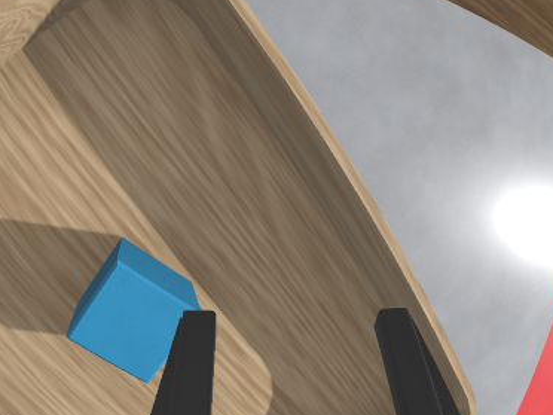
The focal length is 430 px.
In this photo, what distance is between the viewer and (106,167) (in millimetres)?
164

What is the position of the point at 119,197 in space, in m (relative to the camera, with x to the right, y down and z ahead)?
(-0.064, -0.004, 0.167)

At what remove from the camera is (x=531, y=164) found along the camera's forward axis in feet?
0.77

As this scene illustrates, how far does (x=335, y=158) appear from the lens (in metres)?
0.14

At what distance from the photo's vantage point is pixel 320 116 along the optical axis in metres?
0.13

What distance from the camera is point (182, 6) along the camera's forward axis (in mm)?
158

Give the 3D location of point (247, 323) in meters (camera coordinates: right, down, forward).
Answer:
(-0.013, 0.053, 0.193)

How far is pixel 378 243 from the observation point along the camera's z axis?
0.15 meters

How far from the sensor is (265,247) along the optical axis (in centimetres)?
18.9

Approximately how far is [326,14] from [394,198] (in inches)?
3.70

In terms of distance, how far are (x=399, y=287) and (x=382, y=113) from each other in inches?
3.26

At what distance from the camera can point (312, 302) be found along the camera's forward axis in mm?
201
